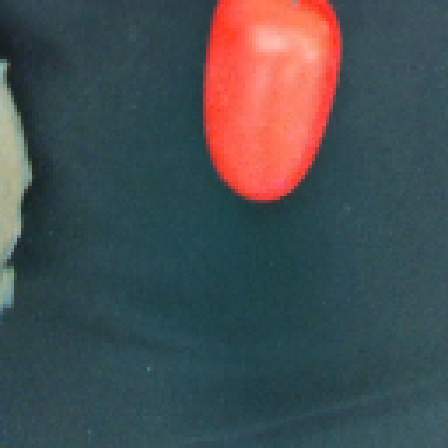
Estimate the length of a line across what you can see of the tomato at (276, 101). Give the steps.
Real size ≈ 4.5 cm
Edge pixels: (204, 101), (330, 101)
Apparent size = 330 − 204 = 126 px
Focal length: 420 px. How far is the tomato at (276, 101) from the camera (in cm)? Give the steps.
Distance = focal length × real size / apparent size = 420 × 4.5 / 126 = 15.0 cm
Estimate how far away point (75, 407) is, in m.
0.247
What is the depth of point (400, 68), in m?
0.180
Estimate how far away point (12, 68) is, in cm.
17.9
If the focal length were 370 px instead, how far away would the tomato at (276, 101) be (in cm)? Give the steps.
Distance = focal length × real size / apparent size = 370 × 4.5 / 126 = 13.2 cm
